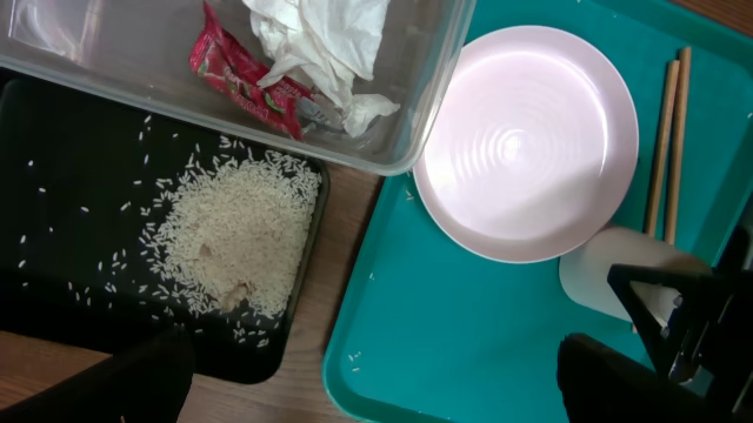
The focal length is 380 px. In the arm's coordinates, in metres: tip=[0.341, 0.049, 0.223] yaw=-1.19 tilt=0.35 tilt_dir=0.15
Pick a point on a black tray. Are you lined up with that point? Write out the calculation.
Black tray: pixel (72, 131)
Where the gripper would land: (354, 222)
Offset right in the picture ≈ -0.220 m
Offset up in the picture ≈ 0.071 m
Picture right, in the arm's axes = (cos(yaw), sin(yaw)) = (cos(-1.19), sin(-1.19)) = (0.372, -0.928)
Picture up, in the arm's axes = (-sin(yaw), cos(yaw)) = (0.928, 0.372)
Move = offset right × picture right + offset up × picture up = -0.220 × (0.372, -0.928) + 0.071 × (0.928, 0.372) = (-0.016, 0.231) m
New position = tip + move = (0.341, 0.049) + (-0.016, 0.231) = (0.325, 0.280) m
Length of the move = √((-0.016)² + 0.231²) = 0.232 m
Lined up (within 0.02 m)? 0.232 ≥ 0.02, so no
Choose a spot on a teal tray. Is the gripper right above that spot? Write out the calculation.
Teal tray: pixel (455, 321)
Where the gripper would land: (354, 222)
Offset right in the picture ≈ 0.090 m
Offset up in the picture ≈ -0.089 m
Picture right, in the arm's axes = (cos(yaw), sin(yaw)) = (cos(-1.19), sin(-1.19)) = (0.372, -0.928)
Picture up, in the arm's axes = (-sin(yaw), cos(yaw)) = (0.928, 0.372)
Move = offset right × picture right + offset up × picture up = 0.090 × (0.372, -0.928) + (-0.089) × (0.928, 0.372) = (-0.049, -0.117) m
New position = tip + move = (0.341, 0.049) + (-0.049, -0.117) = (0.292, -0.068) m
Length of the move = √((-0.049)² + (-0.117)²) = 0.127 m
Lined up (within 0.02 m)? 0.127 ≥ 0.02, so no
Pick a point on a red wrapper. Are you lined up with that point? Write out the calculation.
Red wrapper: pixel (224, 64)
Where the gripper would land: (354, 222)
Offset right in the picture ≈ -0.089 m
Offset up in the picture ≈ 0.112 m
Picture right, in the arm's axes = (cos(yaw), sin(yaw)) = (cos(-1.19), sin(-1.19)) = (0.372, -0.928)
Picture up, in the arm's axes = (-sin(yaw), cos(yaw)) = (0.928, 0.372)
Move = offset right × picture right + offset up × picture up = -0.089 × (0.372, -0.928) + 0.112 × (0.928, 0.372) = (0.071, 0.124) m
New position = tip + move = (0.341, 0.049) + (0.071, 0.124) = (0.412, 0.173) m
Length of the move = √(0.071² + 0.124²) = 0.143 m
Lined up (within 0.02 m)? 0.143 ≥ 0.02, so no
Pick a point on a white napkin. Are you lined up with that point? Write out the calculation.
White napkin: pixel (320, 34)
Where the gripper would land: (354, 222)
Offset right in the picture ≈ -0.024 m
Offset up in the picture ≈ 0.133 m
Picture right, in the arm's axes = (cos(yaw), sin(yaw)) = (cos(-1.19), sin(-1.19)) = (0.372, -0.928)
Picture up, in the arm's axes = (-sin(yaw), cos(yaw)) = (0.928, 0.372)
Move = offset right × picture right + offset up × picture up = -0.024 × (0.372, -0.928) + 0.133 × (0.928, 0.372) = (0.114, 0.072) m
New position = tip + move = (0.341, 0.049) + (0.114, 0.072) = (0.455, 0.121) m
Length of the move = √(0.114² + 0.072²) = 0.135 m
Lined up (within 0.02 m)? 0.135 ≥ 0.02, so no
